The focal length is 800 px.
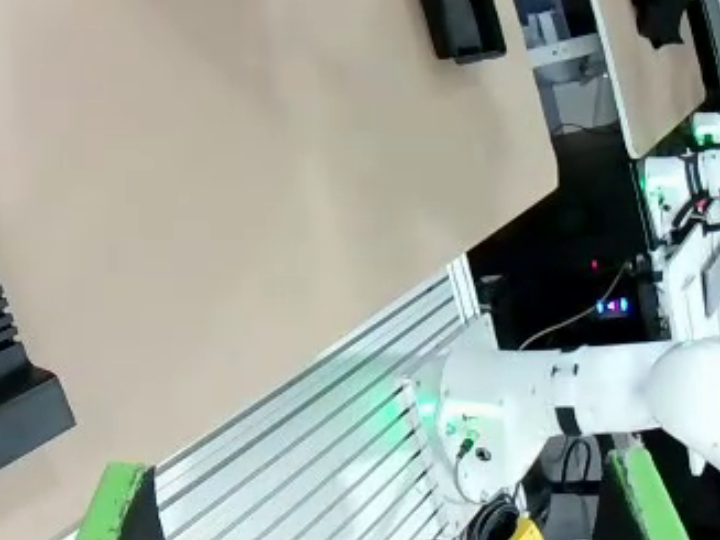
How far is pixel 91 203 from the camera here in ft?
1.55

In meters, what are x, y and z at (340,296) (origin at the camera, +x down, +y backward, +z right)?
(0.022, -0.662, -0.017)

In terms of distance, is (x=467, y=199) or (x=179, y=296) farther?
(x=467, y=199)

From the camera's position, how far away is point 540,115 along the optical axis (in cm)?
105.2

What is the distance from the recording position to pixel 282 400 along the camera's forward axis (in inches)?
31.89

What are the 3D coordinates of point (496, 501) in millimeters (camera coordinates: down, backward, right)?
(332, -1103, 194)

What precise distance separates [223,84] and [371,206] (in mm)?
195

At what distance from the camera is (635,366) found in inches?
35.76

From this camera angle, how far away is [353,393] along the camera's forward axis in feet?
2.96

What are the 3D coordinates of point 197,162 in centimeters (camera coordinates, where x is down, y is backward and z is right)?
(-7.5, -55.0, -11.5)

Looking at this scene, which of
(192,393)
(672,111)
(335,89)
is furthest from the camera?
(672,111)

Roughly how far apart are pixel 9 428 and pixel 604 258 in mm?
1872

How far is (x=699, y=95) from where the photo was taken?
8.418 feet

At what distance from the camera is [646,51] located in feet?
6.74

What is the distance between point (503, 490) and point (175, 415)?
28.65 inches

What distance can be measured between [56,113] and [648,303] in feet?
8.58

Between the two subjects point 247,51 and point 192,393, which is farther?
point 247,51

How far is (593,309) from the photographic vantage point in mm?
2667

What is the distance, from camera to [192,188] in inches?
21.45

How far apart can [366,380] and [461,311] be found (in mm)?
243

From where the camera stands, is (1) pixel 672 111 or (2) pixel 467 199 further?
(1) pixel 672 111

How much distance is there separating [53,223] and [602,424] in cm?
71.1

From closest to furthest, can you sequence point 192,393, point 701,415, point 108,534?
point 108,534 → point 192,393 → point 701,415
